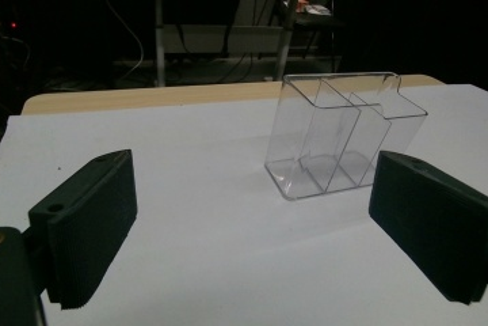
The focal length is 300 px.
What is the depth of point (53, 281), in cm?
6.7
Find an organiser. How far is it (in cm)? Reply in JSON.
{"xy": [344, 118], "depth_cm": 24.1}
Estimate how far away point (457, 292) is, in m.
0.073
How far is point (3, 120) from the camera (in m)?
1.276
